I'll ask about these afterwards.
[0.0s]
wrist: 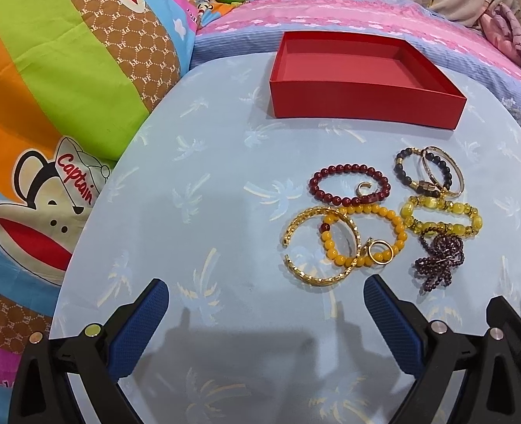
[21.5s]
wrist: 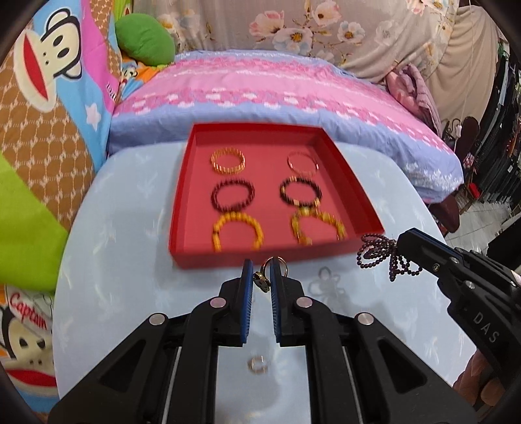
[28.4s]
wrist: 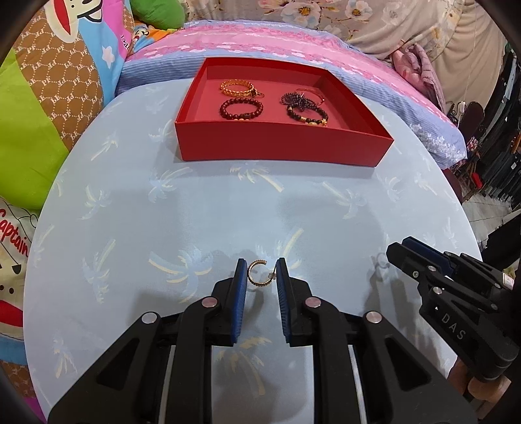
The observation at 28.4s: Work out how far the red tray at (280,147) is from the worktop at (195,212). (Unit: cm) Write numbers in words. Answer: Ten centimetres.
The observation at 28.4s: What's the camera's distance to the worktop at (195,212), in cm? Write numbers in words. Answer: Seventeen centimetres.
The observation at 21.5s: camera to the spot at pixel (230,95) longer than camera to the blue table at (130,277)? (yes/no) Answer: Yes.
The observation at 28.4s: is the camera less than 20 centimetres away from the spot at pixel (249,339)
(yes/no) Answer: Yes.
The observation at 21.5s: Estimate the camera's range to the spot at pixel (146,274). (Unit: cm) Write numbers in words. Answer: Twenty centimetres.
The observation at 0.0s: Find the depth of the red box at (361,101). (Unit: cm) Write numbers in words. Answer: Twenty-two centimetres.
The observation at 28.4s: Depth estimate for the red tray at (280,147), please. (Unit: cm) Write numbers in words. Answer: Nineteen centimetres.
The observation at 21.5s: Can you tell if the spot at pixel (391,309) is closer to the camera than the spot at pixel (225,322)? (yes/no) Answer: No.
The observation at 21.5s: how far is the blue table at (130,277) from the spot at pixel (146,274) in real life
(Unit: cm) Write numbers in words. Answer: Two centimetres.
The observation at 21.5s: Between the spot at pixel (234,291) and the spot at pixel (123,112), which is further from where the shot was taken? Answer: The spot at pixel (123,112).
